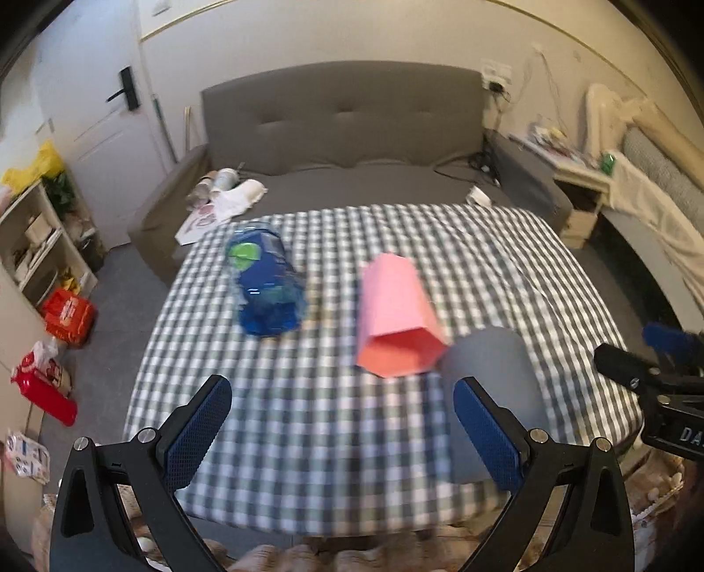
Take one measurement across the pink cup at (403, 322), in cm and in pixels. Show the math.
True span ≈ 10.4 cm
Edge pixels: (401, 376), (406, 257)
Apparent span = √((406 - 401)² + (376 - 257)²) = 119 px
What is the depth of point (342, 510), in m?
0.150
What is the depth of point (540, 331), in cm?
22.9
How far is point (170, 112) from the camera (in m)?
0.839
